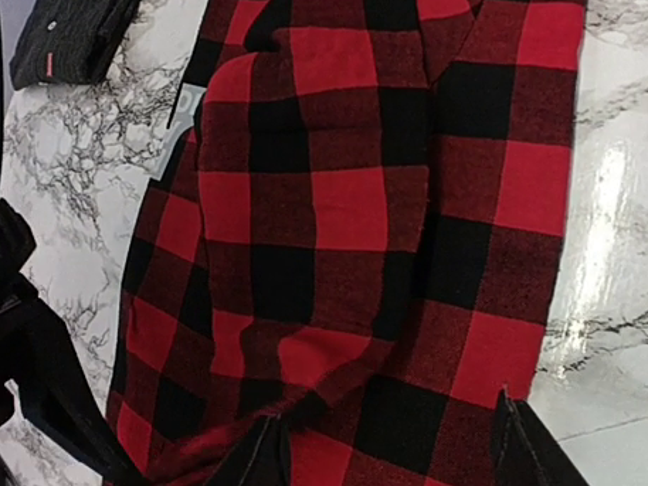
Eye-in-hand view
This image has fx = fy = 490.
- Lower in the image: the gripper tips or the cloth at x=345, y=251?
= the gripper tips
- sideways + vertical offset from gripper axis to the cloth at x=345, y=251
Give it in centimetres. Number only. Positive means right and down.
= [-1.3, 3.6]
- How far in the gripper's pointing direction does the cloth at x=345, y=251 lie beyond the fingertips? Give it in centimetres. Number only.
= 12.9
